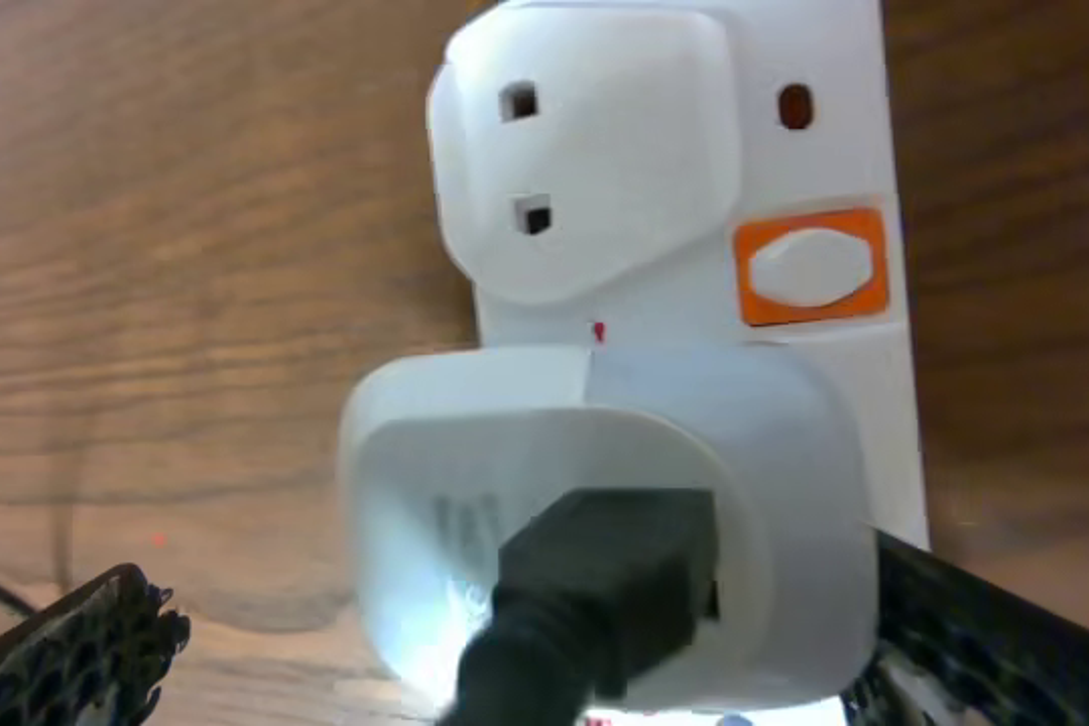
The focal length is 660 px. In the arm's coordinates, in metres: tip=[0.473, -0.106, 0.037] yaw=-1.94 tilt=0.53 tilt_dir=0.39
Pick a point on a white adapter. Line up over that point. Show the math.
White adapter: pixel (597, 442)
Going straight down, the gripper lands at: (458, 600)
Error right in the picture ≈ 0.022 m
Error up in the picture ≈ 0.027 m
Picture right, in the arm's axes = (cos(yaw), sin(yaw)) = (cos(-1.94), sin(-1.94)) = (-0.361, -0.933)
Picture up, in the arm's axes = (-sin(yaw), cos(yaw)) = (0.933, -0.361)
Move = error right × picture right + error up × picture up = 0.022 × (-0.361, -0.933) + 0.027 × (0.933, -0.361) = (0.017, -0.030) m
Target = tip + move = (0.473, -0.106) + (0.017, -0.030) = (0.490, -0.136) m
Length of the move = √(0.017² + (-0.030)²) = 0.034 m
Lined up before moving (within 0.02 m)? 0.034 ≥ 0.02, so no
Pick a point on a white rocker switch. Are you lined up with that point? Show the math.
White rocker switch: pixel (809, 267)
Going straight down, the gripper lands at: (458, 600)
Error right in the picture ≈ 0.046 m
Error up in the picture ≈ 0.049 m
Picture right, in the arm's axes = (cos(yaw), sin(yaw)) = (cos(-1.94), sin(-1.94)) = (-0.361, -0.933)
Picture up, in the arm's axes = (-sin(yaw), cos(yaw)) = (0.933, -0.361)
Move = error right × picture right + error up × picture up = 0.046 × (-0.361, -0.933) + 0.049 × (0.933, -0.361) = (0.029, -0.061) m
Target = tip + move = (0.473, -0.106) + (0.029, -0.061) = (0.502, -0.167) m
Length of the move = √(0.029² + (-0.061)²) = 0.068 m
Lined up (within 0.02 m)? 0.068 ≥ 0.02, so no
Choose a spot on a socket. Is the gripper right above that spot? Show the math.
Socket: pixel (839, 170)
Going straight down, the gripper lands at: (458, 600)
Error right in the picture ≈ 0.050 m
Error up in the picture ≈ 0.062 m
Picture right, in the arm's axes = (cos(yaw), sin(yaw)) = (cos(-1.94), sin(-1.94)) = (-0.361, -0.933)
Picture up, in the arm's axes = (-sin(yaw), cos(yaw)) = (0.933, -0.361)
Move = error right × picture right + error up × picture up = 0.050 × (-0.361, -0.933) + 0.062 × (0.933, -0.361) = (0.040, -0.069) m
Target = tip + move = (0.473, -0.106) + (0.040, -0.069) = (0.513, -0.175) m
Length of the move = √(0.040² + (-0.069)²) = 0.080 m
Lined up (within 0.02 m)? 0.080 ≥ 0.02, so no
